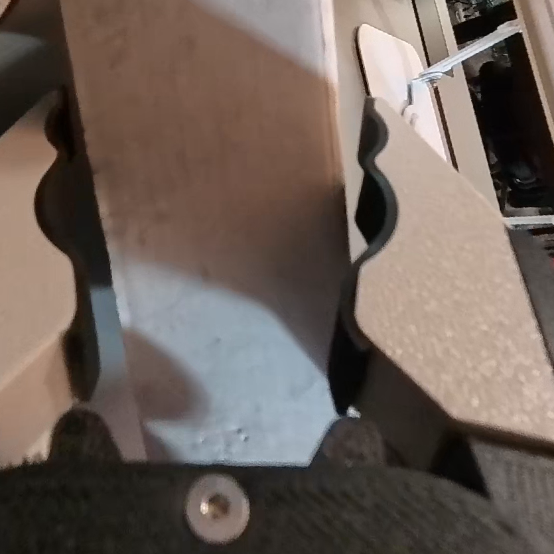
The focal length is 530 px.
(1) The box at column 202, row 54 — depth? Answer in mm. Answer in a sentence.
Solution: Along the camera's viewing axis, the box at column 202, row 54 is 98 mm out.
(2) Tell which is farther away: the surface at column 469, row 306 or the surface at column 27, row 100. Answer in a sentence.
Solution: Checking the surface at column 469, row 306 against the surface at column 27, row 100, the farther from the camera turns out to be the surface at column 27, row 100.
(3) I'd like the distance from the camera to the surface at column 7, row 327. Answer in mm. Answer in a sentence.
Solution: The surface at column 7, row 327 sits 72 mm from the camera.
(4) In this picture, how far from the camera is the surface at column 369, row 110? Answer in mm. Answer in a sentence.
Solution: The estimated depth of the surface at column 369, row 110 from the camera is 121 mm.
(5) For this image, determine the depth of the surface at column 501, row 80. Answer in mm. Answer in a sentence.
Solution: The range from the camera to the surface at column 501, row 80 is 2208 mm.
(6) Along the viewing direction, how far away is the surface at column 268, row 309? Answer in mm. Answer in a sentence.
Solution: The photo places the surface at column 268, row 309 at a depth of 126 mm.
